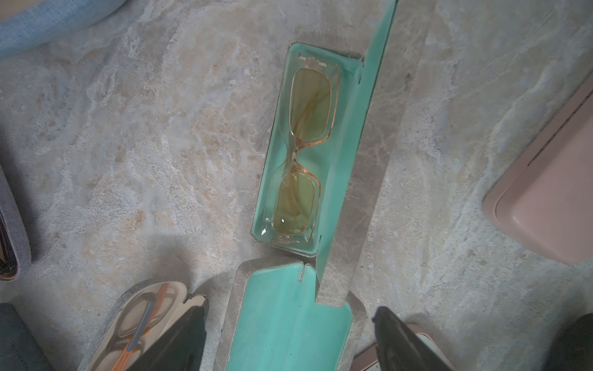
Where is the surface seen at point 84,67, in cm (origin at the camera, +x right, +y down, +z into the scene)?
(-20.9, -12.0, 21.3)

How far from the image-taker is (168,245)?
0.734 ft

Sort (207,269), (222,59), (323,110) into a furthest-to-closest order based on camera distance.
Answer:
(207,269)
(222,59)
(323,110)

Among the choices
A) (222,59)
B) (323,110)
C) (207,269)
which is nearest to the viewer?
(323,110)

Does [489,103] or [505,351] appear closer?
[489,103]

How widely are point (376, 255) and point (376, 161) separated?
12.2 cm

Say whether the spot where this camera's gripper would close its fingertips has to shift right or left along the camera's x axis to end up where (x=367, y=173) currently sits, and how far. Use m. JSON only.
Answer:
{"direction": "right", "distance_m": 0.041}

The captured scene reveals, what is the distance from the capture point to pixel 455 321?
198 millimetres

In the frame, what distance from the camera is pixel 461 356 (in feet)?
0.659

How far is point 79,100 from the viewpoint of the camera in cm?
21.8

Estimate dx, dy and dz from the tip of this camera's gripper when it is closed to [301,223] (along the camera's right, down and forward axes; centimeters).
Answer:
(1.1, -2.6, 9.0)

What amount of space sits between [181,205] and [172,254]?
0.171 ft

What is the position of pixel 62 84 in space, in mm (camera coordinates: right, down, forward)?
(-238, -107, 218)

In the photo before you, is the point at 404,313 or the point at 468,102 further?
the point at 404,313

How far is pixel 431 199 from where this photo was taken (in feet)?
0.618

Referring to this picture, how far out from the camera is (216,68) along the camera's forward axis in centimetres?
19.6

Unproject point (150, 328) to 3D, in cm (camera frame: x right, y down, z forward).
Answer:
(-13.4, 12.1, 20.0)

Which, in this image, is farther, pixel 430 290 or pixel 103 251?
pixel 103 251

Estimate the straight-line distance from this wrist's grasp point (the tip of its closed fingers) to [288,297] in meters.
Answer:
0.120

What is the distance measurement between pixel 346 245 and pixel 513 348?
0.223 m

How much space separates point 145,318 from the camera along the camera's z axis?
189 millimetres

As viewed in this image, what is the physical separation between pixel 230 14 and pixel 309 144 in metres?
0.136

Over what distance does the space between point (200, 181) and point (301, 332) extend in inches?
6.83

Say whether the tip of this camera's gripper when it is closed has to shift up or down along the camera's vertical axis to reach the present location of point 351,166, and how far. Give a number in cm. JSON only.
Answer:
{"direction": "up", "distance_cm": 6.4}

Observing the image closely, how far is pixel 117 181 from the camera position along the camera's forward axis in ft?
0.729

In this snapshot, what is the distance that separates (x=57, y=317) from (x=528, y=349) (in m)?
0.509

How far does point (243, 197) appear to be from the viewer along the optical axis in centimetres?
20.8
